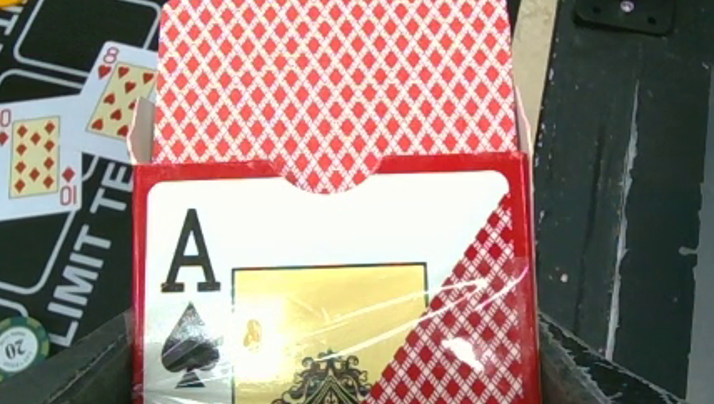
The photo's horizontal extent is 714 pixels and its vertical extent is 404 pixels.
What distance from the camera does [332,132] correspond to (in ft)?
0.391

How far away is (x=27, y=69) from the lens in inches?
20.41

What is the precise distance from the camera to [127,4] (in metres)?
0.537

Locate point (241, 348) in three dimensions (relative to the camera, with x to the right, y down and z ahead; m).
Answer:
(-0.018, 0.022, 0.110)

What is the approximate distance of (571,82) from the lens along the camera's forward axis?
0.503 m

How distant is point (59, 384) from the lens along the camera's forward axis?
9.6cm

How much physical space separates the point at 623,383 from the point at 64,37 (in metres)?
0.518

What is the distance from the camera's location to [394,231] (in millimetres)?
113

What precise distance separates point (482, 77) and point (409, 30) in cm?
1.5

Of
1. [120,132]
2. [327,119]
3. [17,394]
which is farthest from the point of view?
[120,132]

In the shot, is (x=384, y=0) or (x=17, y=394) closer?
(x=17, y=394)

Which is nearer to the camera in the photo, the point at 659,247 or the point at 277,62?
the point at 277,62

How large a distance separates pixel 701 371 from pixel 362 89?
386mm

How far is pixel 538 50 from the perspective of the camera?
1.692 feet

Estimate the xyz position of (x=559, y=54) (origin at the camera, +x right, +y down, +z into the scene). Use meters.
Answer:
(0.147, -0.107, 0.513)

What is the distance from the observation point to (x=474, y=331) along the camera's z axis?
10.9 centimetres

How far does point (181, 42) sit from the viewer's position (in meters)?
0.126

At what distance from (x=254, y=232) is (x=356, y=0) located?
4.5 centimetres

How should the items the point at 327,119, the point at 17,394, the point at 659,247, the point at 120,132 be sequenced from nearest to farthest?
the point at 17,394 < the point at 327,119 < the point at 659,247 < the point at 120,132

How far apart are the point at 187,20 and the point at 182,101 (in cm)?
1.6

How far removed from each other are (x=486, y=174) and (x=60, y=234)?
416 mm

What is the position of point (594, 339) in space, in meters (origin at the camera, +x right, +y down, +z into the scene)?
(0.146, 0.084, 0.434)
